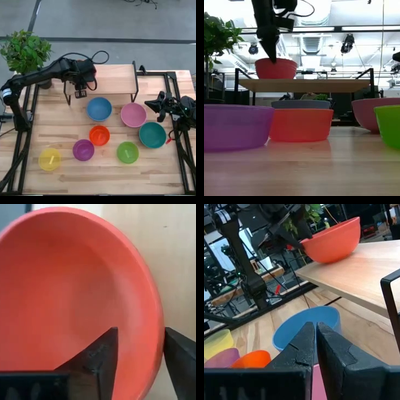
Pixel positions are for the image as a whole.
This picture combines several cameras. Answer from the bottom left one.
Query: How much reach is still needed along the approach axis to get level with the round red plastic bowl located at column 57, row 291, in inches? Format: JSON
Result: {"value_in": 2.8}
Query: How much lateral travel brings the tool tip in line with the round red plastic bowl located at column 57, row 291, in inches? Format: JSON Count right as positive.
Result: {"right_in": -3.0}
